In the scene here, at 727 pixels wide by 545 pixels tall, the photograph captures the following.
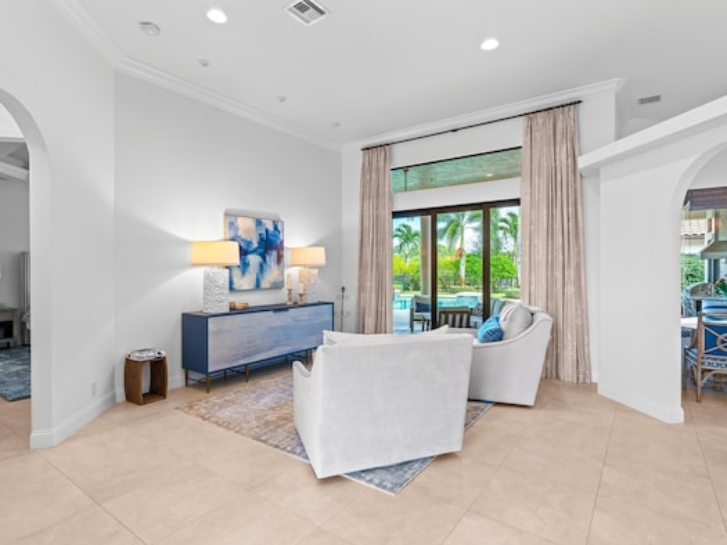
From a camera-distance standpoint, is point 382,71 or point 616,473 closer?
point 616,473

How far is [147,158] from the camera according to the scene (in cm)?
416

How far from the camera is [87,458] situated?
284 centimetres

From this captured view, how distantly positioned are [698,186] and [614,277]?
3.15 m

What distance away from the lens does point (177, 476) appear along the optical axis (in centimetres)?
258

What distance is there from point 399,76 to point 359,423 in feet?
11.4

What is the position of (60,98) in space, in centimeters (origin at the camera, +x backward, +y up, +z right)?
(-312, 130, -226)

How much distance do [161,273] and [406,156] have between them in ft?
11.9

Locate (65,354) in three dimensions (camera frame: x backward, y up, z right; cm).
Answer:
(-323, -63, -228)

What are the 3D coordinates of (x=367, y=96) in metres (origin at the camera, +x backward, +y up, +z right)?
(-4.73, 2.06, 0.06)

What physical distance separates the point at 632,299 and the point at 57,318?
15.7 ft

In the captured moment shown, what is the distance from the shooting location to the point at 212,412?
12.0ft

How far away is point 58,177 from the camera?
3.12 metres

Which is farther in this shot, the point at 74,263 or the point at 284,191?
the point at 284,191

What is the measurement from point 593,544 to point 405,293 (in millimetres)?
4393

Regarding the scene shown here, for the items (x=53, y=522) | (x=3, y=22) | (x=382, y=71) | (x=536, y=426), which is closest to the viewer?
(x=53, y=522)

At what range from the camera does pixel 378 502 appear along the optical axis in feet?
7.35

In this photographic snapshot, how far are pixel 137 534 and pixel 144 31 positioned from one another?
363 centimetres

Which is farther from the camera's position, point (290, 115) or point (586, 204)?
point (290, 115)

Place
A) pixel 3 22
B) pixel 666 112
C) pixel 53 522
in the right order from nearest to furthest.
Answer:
pixel 53 522 → pixel 3 22 → pixel 666 112

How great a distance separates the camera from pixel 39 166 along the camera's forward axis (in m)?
3.02

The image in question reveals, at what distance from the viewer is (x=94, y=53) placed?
3.55 metres

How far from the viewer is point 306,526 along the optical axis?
2.06m
